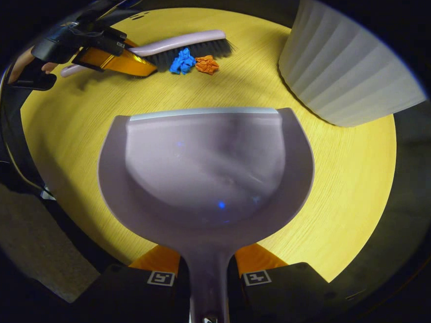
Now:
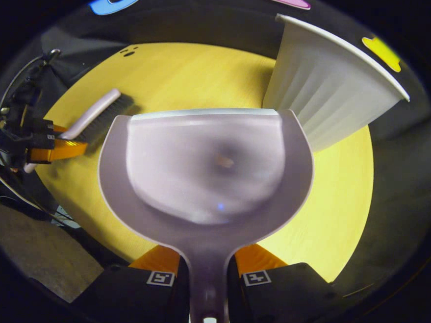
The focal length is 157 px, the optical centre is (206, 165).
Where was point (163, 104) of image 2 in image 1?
hidden
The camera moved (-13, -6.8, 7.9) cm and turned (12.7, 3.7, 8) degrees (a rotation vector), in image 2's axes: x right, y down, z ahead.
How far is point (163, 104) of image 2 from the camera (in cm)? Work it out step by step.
Match in image 1: hidden, so can't triangulate
Depth by eye: about 32.0 cm
